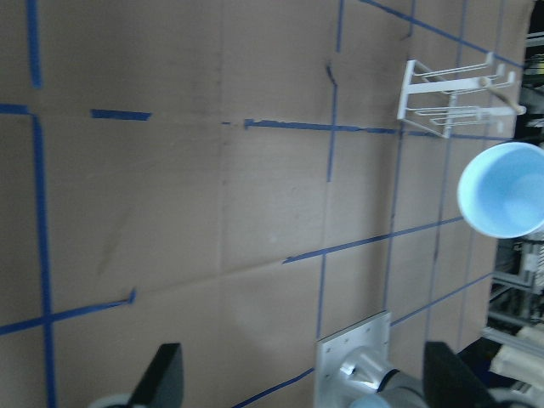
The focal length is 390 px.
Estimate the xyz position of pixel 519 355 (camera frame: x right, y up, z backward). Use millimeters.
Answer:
(887, -553, -1421)

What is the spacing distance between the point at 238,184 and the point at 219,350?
27.4cm

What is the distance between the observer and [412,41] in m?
0.869

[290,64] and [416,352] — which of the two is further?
[416,352]

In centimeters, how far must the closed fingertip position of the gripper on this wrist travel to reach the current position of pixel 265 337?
57.7

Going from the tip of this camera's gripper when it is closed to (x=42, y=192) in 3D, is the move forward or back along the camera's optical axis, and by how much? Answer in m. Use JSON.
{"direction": "forward", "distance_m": 0.277}

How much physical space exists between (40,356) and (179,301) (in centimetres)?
18.3

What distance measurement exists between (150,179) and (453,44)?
86.1 centimetres

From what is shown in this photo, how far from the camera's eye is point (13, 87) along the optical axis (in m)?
0.405

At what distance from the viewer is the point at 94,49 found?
451 millimetres

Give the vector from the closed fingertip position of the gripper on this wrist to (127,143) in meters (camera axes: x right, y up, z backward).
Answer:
(-0.197, 0.134, -0.332)

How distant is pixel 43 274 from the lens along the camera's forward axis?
17.76 inches

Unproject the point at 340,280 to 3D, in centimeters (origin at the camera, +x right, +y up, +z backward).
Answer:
(13.7, -16.3, -83.0)

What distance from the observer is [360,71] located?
771 mm

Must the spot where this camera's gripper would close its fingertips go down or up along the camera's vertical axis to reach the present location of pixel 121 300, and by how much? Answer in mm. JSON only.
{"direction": "down", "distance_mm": 69}

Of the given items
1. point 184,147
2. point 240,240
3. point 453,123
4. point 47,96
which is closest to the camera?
point 47,96

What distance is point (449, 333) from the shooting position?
124.9 centimetres

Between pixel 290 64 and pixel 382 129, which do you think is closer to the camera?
pixel 290 64

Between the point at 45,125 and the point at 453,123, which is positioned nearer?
the point at 45,125

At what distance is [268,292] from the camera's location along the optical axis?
0.695m

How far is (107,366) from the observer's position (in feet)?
1.702

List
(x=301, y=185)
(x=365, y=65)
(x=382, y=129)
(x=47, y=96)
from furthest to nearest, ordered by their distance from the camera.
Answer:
(x=382, y=129) > (x=365, y=65) > (x=301, y=185) > (x=47, y=96)

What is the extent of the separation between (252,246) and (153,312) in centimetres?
18.6

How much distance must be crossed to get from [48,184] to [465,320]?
132.2 centimetres

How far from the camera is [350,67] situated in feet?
2.454

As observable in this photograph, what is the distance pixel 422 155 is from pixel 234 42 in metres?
0.597

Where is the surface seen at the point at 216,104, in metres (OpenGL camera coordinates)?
(-0.086, 0.143, -0.567)
